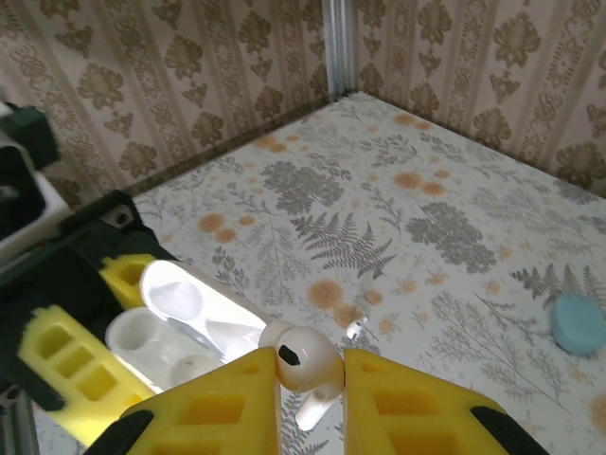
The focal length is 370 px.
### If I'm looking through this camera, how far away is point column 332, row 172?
Approx. 60.5 centimeters.

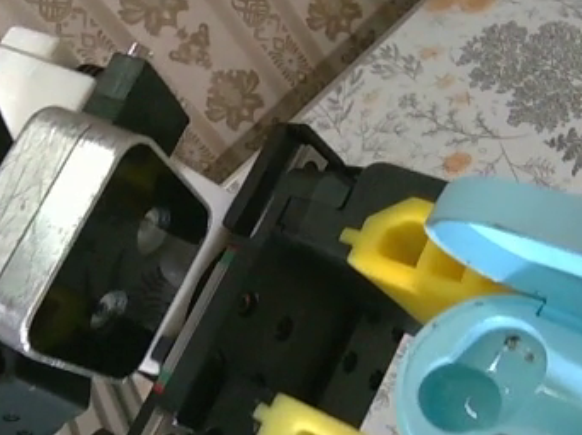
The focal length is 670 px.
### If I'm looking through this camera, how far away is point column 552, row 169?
Approx. 47.3 centimeters.

